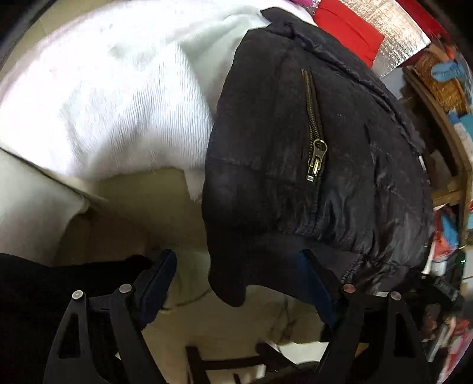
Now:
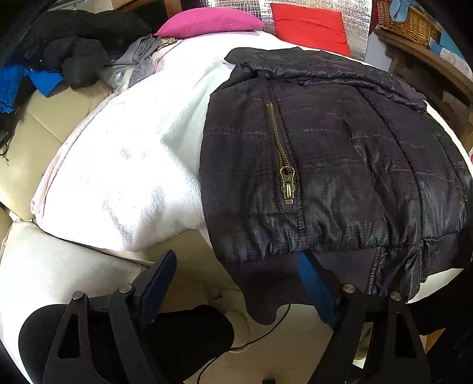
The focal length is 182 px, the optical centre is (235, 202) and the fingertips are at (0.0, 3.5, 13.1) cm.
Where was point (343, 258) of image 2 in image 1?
[332, 256]
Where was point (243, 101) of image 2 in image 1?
[283, 53]
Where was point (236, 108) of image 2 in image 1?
[277, 56]
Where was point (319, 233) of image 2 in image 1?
[327, 224]
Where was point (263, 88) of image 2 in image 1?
[301, 55]
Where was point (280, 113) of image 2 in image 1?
[314, 85]
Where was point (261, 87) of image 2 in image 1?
[300, 53]
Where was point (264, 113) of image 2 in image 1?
[300, 77]
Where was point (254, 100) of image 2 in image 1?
[292, 59]
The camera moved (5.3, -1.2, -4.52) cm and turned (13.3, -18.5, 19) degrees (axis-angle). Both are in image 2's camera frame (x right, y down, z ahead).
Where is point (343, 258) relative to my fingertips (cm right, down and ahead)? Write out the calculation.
Match in image 1: (332, 256)
Lens distortion: noticeable, but triangulation still works here
Without the rotation = (332, 256) rotated by (-13.3, 18.5, -19) degrees = (472, 268)
Parallax in x = 472 - 343 = 129 px
Pixels from centre = 472 - 235 = 237 px
Depth = (focal length · move right - pixels from centre · move ahead) / parallax = (182 · 5.3 - 237 · (-4.52)) / 129 = (964.6 - (-1071.24)) / 129 = 2035.84 / 129 = 15.8 cm
Right of the camera ≈ 11.1 cm
Down from the camera ≈ 5.7 cm
Offset = (right, down, depth) - fingertips = (11.1, 5.7, 15.8) - (0.0, 3.5, 13.1) = (11.1, 2.2, 2.7) cm
Between the fingers? no
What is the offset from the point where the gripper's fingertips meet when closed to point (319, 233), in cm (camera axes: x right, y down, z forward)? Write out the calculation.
Match in image 1: (327, 224)
Lens distortion: noticeable, but triangulation still works here
Without the rotation = (327, 224) rotated by (-13.3, 18.5, -19) degrees = (436, 227)
Parallax in x = 436 - 319 = 117 px
Pixels from centre = 436 - 235 = 201 px
Depth = (focal length · move right - pixels from centre · move ahead) / parallax = (182 · 5.3 - 201 · (-4.52)) / 117 = (964.6 - (-908.52)) / 117 = 1873.12 / 117 = 16.0 cm
Right of the camera ≈ 8.1 cm
Down from the camera ≈ 3.0 cm
Offset = (right, down, depth) - fingertips = (8.1, 3.0, 16.0) - (0.0, 3.5, 13.1) = (8.1, -0.5, 2.9) cm
Between the fingers? no
